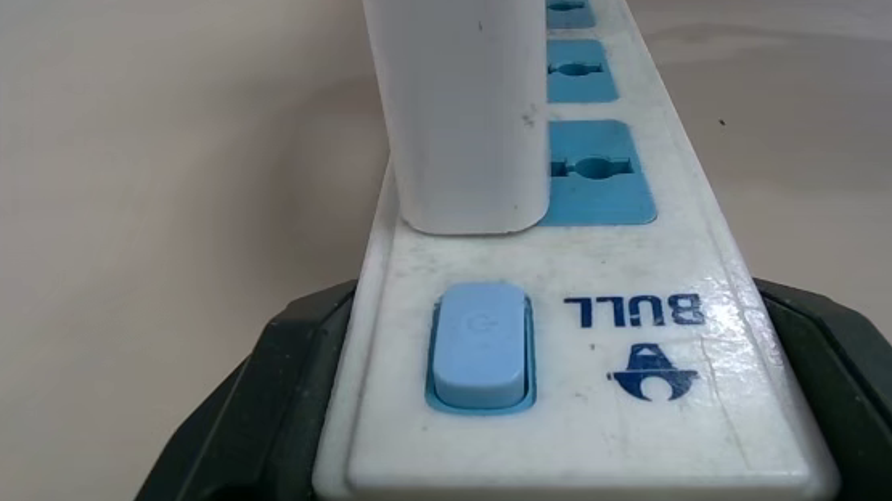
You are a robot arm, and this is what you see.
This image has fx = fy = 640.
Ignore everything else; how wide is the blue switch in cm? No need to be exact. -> It's about 1 centimetre across.
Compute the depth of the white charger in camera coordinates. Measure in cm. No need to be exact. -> It's 7 centimetres away.
